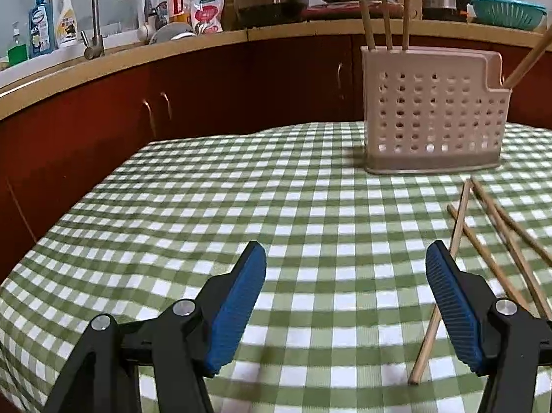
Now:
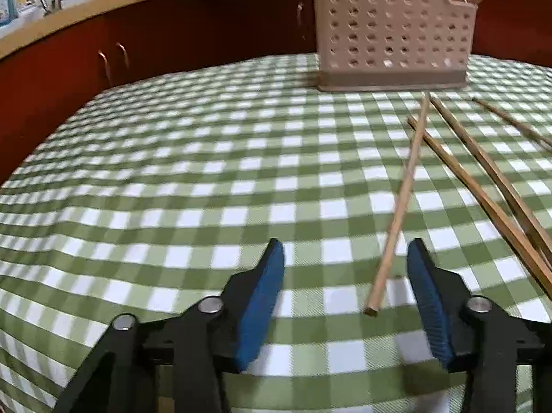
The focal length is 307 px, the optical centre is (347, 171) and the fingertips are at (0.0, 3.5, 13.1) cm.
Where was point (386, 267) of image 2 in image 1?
[428, 350]
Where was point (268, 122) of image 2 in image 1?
[322, 206]
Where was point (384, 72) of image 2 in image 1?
[426, 157]
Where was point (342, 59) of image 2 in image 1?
[389, 145]
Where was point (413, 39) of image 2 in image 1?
[453, 126]
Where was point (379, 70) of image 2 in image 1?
[422, 155]
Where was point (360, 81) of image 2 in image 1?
[404, 165]
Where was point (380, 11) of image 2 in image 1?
[425, 100]
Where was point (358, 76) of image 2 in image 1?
[402, 161]
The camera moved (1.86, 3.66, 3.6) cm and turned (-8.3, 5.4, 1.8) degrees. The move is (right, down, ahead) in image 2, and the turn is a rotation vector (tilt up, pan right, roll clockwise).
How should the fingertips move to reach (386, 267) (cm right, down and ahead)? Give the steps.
Match in image 1: (428, 350)
Lens distortion: too large to triangulate
Estimated depth: about 14.2 cm
Right of the camera: about 1.9 cm
Down from the camera: about 4.7 cm
Offset = (right, down, depth) - fingertips = (1.9, 4.7, 14.2) - (0.0, 3.5, 13.1) = (1.9, 1.2, 1.1) cm
Would closing now pinch that exact spot? maybe
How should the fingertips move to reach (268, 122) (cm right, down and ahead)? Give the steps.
Match in image 1: (322, 206)
Lens distortion: small
Without the rotation = (322, 206) rotated by (8.3, -5.4, -1.8) degrees = (293, 163)
Shift in y = 163 - 122 = 41 px
Pixels from centre = 163 - 171 = -8 px
Depth = (focal length * move down - pixels from centre * move ahead) / shift = (307 * 3.66 - (-8) * 3.6) / 41 = (1123.62 - (-28.8)) / 41 = 1152.42 / 41 = 28.1 cm
Right of the camera: about -7.4 cm
Down from the camera: about -4.6 cm
Offset = (right, down, depth) - fingertips = (-7.4, -4.6, 28.1) - (0.0, 3.5, 13.1) = (-7.4, -8.1, 15.0) cm
Would closing now pinch that exact spot? no
